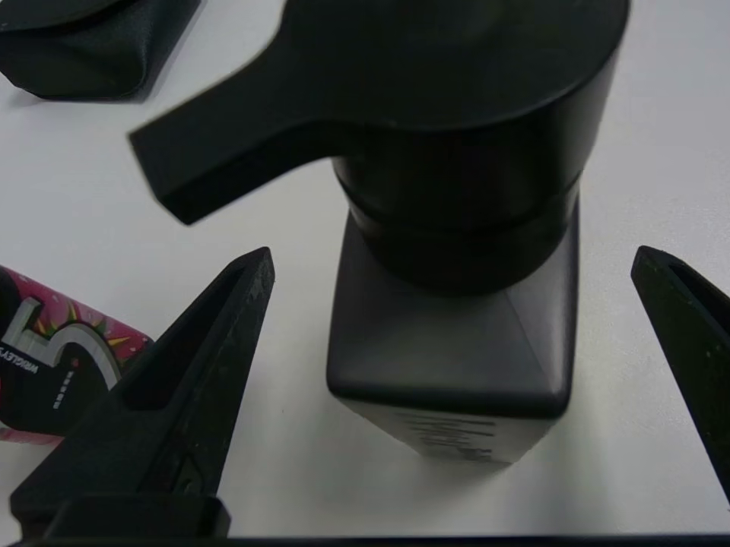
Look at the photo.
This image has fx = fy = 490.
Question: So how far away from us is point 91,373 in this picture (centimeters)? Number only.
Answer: 16.2

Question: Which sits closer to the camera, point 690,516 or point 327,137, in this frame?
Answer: point 327,137

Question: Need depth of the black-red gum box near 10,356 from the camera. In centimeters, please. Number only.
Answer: 13.7

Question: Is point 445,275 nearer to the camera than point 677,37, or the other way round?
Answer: point 445,275

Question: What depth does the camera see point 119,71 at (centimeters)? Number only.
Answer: 25.2

